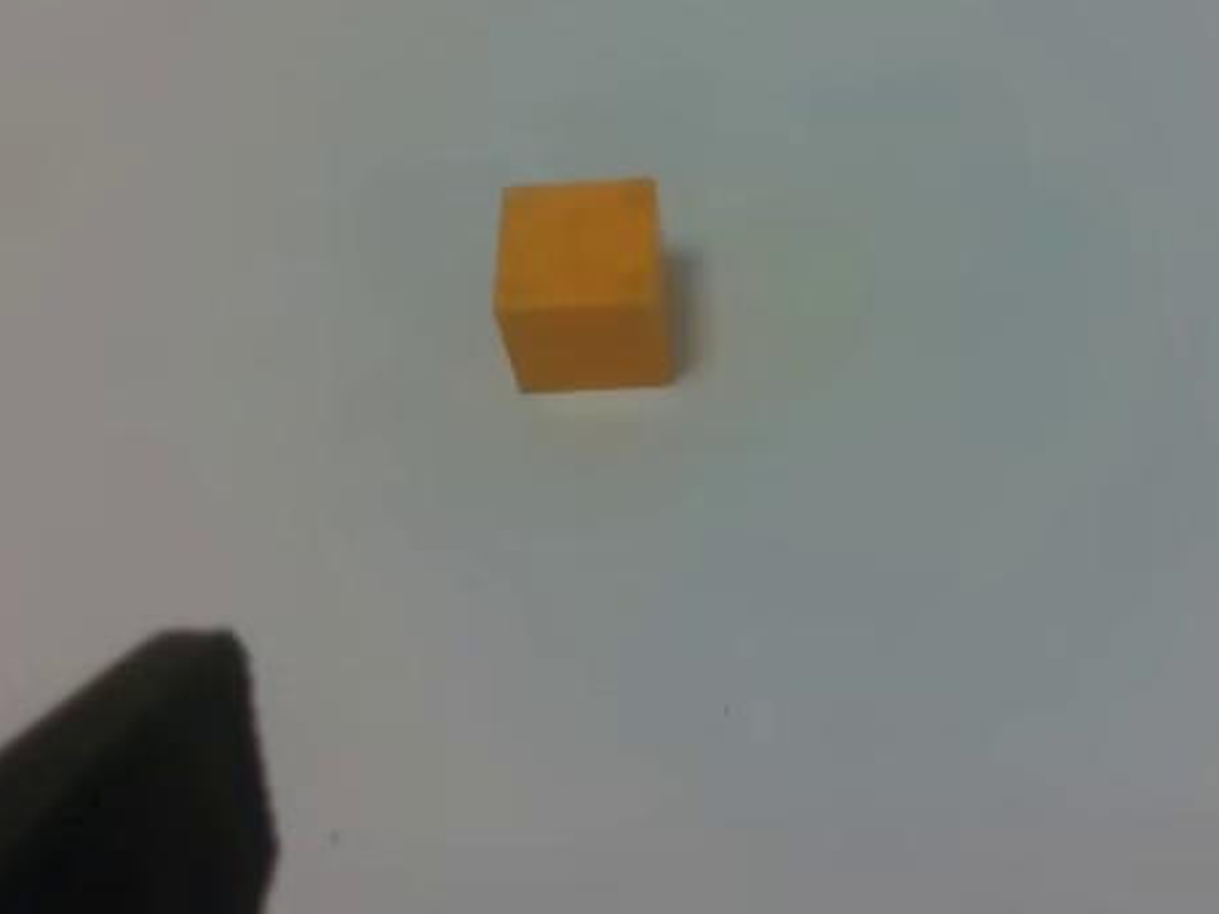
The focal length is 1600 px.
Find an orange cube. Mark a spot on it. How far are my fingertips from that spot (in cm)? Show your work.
Where the fingertips would meet: at (845, 696), depth ≈ 12.0 cm
Orange cube: at (581, 287), depth ≈ 37.7 cm
Forward = object depth - fingertip depth = 37.7 - 12.0 = 25.7 cm
Right of the fingertips ≈ -5.2 cm
Down from the fingertips ≈ -3.0 cm
Distance = √(forward² + right² + down²) = √(25.7² + (-5.2)² + (-3.0)²) = 26.4 cm
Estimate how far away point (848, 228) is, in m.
0.44
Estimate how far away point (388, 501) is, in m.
0.39
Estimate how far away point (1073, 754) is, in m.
0.34
